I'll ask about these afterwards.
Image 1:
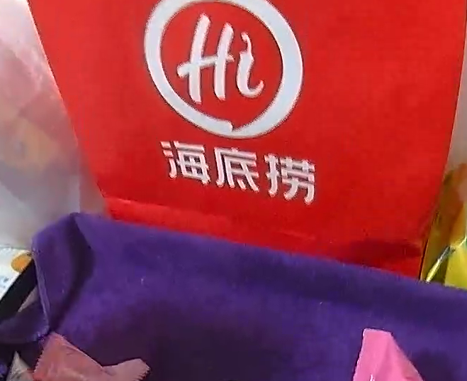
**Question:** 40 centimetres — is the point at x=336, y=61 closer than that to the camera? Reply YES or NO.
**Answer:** YES

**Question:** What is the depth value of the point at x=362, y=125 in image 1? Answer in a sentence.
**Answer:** Its depth is about 20 centimetres.

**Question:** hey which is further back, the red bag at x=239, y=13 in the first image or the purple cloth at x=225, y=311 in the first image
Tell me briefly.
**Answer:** Looks like the purple cloth.

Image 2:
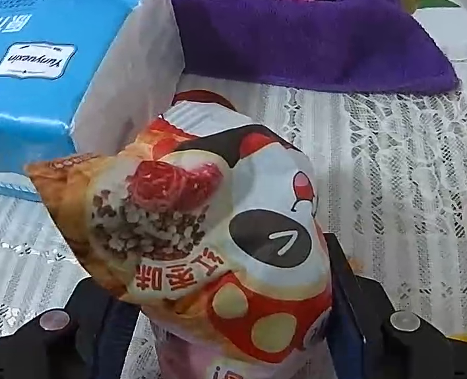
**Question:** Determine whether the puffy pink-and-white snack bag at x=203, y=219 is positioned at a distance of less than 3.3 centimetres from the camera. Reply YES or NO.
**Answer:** NO

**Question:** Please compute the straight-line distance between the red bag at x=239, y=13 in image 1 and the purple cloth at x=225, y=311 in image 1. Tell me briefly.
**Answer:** approx 18 centimetres

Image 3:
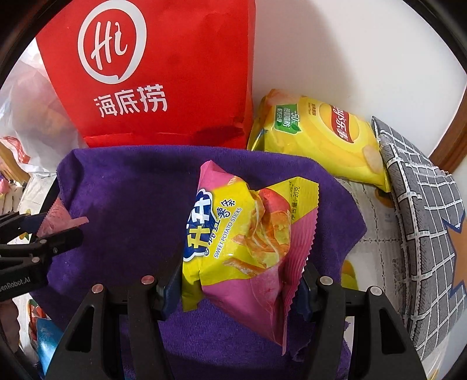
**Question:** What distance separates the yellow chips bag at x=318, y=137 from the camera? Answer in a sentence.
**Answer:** The camera is 17 centimetres from the yellow chips bag at x=318, y=137.

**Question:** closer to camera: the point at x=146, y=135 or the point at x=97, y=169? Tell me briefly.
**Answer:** The point at x=146, y=135, I think.

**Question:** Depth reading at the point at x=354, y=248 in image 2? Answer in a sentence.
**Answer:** It's 13 centimetres away.

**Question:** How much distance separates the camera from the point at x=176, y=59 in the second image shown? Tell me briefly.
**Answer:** About 17 centimetres from the camera.

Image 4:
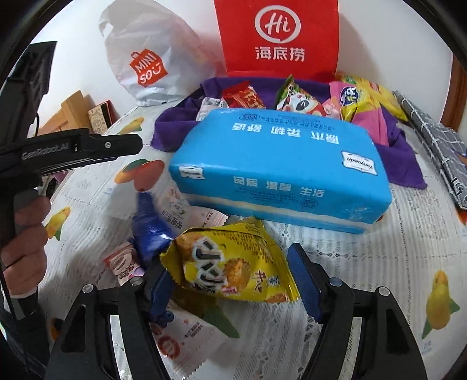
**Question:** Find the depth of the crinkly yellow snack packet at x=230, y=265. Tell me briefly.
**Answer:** 8 centimetres, roughly.

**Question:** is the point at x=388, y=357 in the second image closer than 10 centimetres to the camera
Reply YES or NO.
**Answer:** YES

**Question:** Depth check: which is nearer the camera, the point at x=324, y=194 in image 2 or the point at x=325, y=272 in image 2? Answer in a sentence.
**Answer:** The point at x=325, y=272 in image 2 is nearer.

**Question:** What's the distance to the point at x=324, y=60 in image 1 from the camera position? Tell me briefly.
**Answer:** Around 19 centimetres.

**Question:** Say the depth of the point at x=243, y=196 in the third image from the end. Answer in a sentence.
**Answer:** The point at x=243, y=196 in the third image from the end sits about 9 centimetres away.

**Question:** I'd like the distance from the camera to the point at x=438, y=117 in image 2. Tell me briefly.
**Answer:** About 16 centimetres.

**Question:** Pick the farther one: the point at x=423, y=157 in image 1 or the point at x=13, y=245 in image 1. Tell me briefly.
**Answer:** The point at x=13, y=245 in image 1, I'd say.

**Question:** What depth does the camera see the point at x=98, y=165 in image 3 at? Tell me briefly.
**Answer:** Somewhere near 18 centimetres.

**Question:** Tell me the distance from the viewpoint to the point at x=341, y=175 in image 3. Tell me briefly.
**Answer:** 17 centimetres.

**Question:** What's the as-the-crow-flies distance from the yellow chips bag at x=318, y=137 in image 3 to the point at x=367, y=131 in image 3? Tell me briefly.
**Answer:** Somewhere around 9 centimetres.

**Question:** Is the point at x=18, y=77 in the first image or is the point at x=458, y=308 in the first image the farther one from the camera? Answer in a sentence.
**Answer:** The point at x=18, y=77 in the first image, it's more distant.

